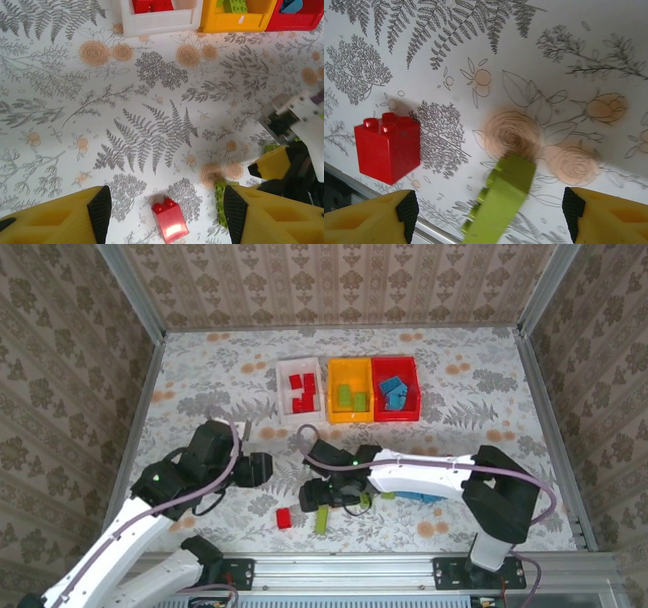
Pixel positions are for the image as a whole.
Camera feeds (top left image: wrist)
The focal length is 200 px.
What side-to-side motion aligns the claw with the red lego at column 170, row 223 (millimeters)? Number only. Positive means right.
=> 7
Approach-axis distance from fingertips to the red lego at column 170, row 223, please. Report lengths in millimeters. Number only.
=> 94
Estimate the vertical offset, in the gripper's frame, from the end-effector axis to the red lego at column 170, row 223. Report lengths in millimeters. Number only. Count down as positive.
=> 146
